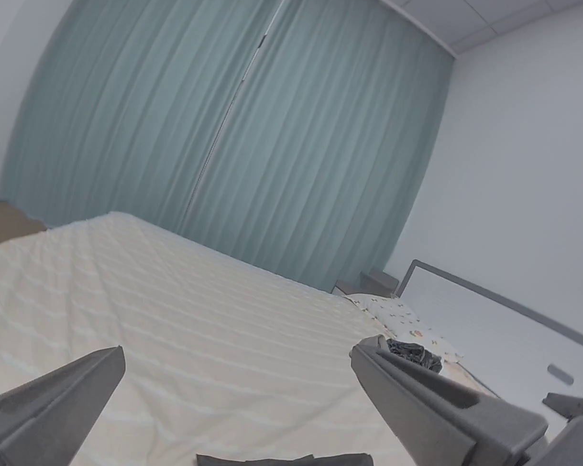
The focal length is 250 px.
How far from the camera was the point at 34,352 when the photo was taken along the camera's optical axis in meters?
0.23

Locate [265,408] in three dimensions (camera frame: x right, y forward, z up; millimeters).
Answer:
(-37, 429, -347)

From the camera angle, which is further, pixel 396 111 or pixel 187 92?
pixel 396 111

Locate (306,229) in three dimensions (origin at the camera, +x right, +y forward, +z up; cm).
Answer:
(11.8, 191.9, 2.6)

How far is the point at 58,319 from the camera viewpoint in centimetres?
32.5

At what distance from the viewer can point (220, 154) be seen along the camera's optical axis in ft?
5.39

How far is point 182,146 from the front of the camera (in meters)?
1.55

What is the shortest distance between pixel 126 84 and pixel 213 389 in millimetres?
1942

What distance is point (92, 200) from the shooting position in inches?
56.15

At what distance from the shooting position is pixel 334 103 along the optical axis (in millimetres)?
1798

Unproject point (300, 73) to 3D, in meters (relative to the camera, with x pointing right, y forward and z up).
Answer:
(0.108, 1.686, 1.189)

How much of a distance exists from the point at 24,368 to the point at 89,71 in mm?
2058

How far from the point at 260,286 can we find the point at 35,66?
2.39 meters

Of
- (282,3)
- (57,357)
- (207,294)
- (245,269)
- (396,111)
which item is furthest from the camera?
(396,111)

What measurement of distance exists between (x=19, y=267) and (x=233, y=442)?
1.967 feet

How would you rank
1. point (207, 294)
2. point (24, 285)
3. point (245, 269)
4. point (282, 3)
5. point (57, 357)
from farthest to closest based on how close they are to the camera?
point (282, 3), point (245, 269), point (207, 294), point (24, 285), point (57, 357)

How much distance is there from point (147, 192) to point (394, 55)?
2357mm

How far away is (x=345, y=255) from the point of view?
2068mm

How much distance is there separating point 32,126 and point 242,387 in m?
2.30

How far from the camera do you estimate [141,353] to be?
39.4 centimetres

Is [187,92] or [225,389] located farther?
[187,92]

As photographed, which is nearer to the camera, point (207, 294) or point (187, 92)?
point (207, 294)

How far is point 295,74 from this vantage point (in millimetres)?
1678
